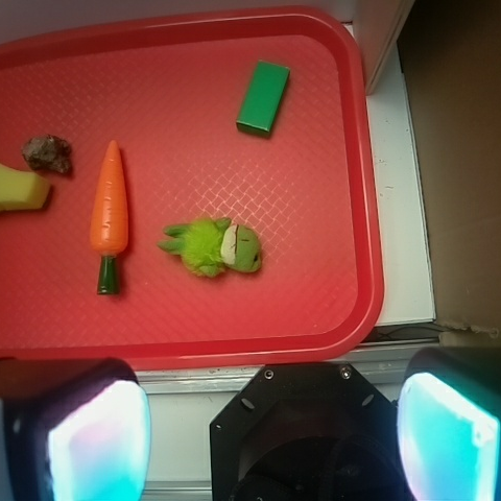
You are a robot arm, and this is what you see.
To grasp the green block, what opening width is needed, in cm? Answer in JSON.
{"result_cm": 2.7}
The green block, length end to end, in cm? Answer in JSON.
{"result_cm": 6.1}
Depth reading at the tray, in cm? Answer in JSON.
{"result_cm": 28.4}
